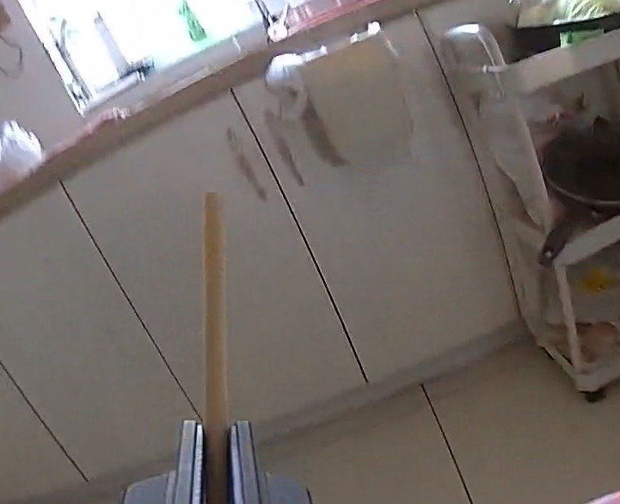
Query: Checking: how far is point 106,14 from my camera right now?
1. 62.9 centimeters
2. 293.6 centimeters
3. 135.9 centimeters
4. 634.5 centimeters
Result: 3
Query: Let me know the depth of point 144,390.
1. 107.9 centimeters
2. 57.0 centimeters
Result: 1
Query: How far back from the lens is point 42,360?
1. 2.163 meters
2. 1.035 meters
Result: 2
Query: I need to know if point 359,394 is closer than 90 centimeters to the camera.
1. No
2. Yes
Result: 1
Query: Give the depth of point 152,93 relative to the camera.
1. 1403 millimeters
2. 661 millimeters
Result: 1
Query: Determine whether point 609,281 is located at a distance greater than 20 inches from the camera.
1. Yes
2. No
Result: 1
